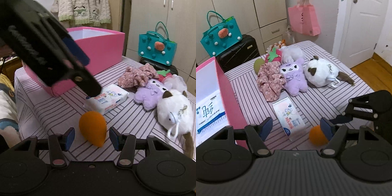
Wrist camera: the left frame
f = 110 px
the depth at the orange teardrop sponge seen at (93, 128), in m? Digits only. 0.142
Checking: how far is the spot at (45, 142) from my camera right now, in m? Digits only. 0.087
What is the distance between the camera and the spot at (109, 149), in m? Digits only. 0.149
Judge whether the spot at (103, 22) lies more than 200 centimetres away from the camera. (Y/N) N
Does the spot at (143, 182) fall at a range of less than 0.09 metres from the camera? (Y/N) Y
